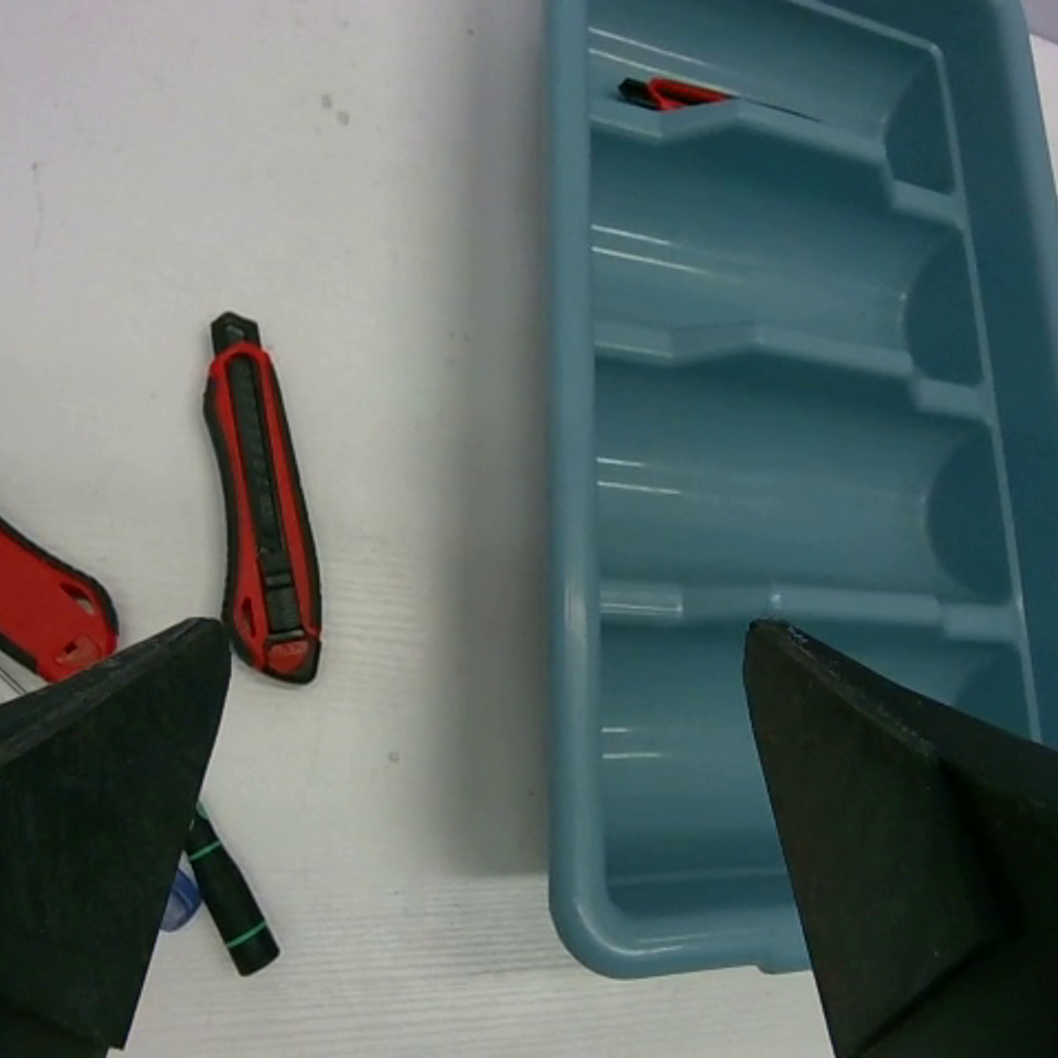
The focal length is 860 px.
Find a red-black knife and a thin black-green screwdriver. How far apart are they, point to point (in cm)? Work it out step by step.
Red-black knife: at (263, 525), depth ≈ 34.5 cm
Thin black-green screwdriver: at (228, 893), depth ≈ 31.7 cm
Offset in the image plane ≈ 13.7 cm
Depth offset = 34.5 - 31.7 = 2.8 cm
Distance = √(offset in the image plane² + depth offset²) = √(13.7² + 2.8²) = 14.0 cm
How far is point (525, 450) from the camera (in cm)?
41.4
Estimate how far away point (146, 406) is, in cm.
35.9
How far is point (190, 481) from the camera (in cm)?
35.8
